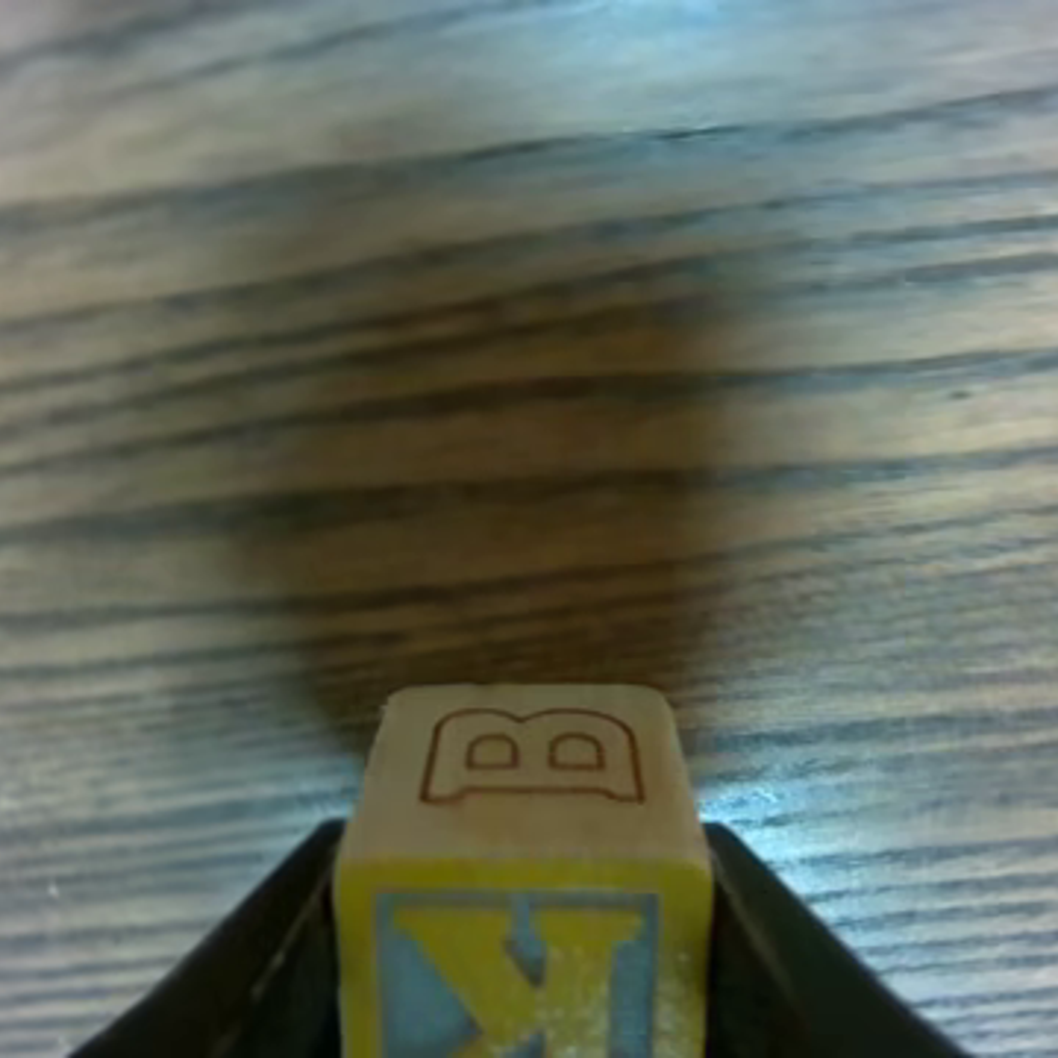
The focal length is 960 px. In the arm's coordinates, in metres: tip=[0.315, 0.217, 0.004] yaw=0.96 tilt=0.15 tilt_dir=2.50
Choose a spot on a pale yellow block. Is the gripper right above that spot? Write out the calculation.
Pale yellow block: pixel (524, 865)
Where the gripper would land: (518, 875)
Error right in the image ≈ 0.000 m
Error up in the image ≈ 0.014 m
Image right, in the arm's axes = (cos(yaw), sin(yaw)) = (cos(0.96), sin(0.96)) = (0.574, 0.819)
Image up, in the arm's axes = (-sin(yaw), cos(yaw)) = (-0.819, 0.574)
Move = error right × image right + error up × image up = 0.000 × (0.574, 0.819) + 0.014 × (-0.819, 0.574) = (-0.011, 0.008) m
Goal = tip + move = (0.315, 0.217) + (-0.011, 0.008) = (0.304, 0.225) m
Distance to move = √((-0.011)² + 0.008²) = 0.014 m
Lined up (within 0.02 m)? 0.014 < 0.02, so yes
